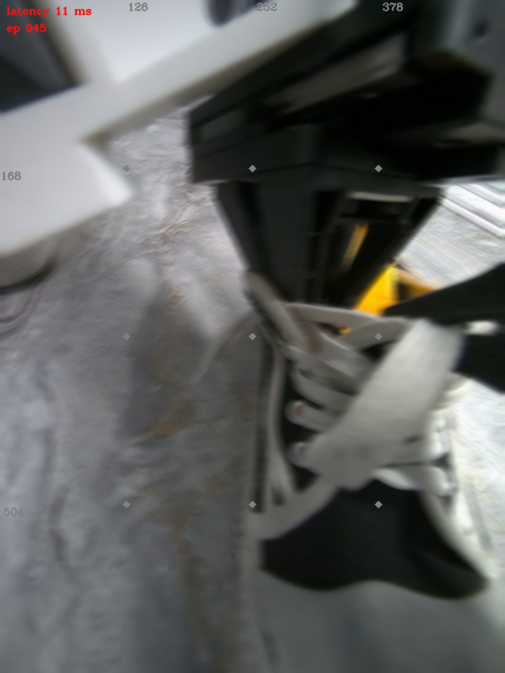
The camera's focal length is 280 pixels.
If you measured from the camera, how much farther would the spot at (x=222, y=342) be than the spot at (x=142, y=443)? 1.4 inches
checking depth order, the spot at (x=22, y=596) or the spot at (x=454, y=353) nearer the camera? the spot at (x=454, y=353)
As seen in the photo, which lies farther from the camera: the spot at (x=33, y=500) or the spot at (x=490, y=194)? the spot at (x=490, y=194)
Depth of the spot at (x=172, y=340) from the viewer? 8.4 inches
